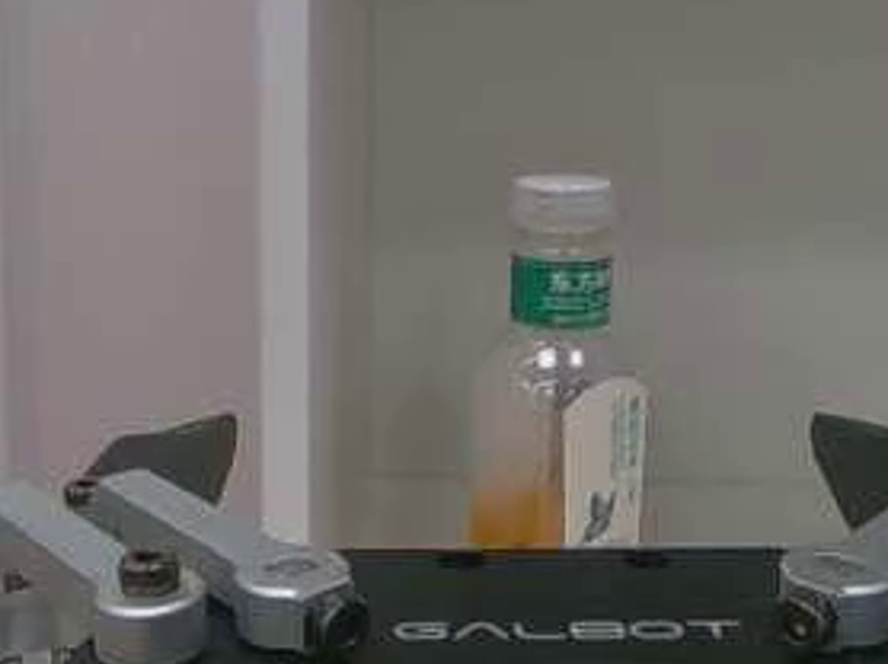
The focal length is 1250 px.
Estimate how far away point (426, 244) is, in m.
0.68
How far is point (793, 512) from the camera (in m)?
0.66
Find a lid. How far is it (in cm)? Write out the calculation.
Pixel: (560, 199)
Edges: (512, 204), (611, 204)
Apparent span = 611 − 512 = 99 px
Actual span ≈ 3.7 cm
Distance from the camera = focal length × actual span ÷ apparent span = 1250 × 3.7 ÷ 99 = 46.7 cm
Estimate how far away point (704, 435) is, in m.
0.69
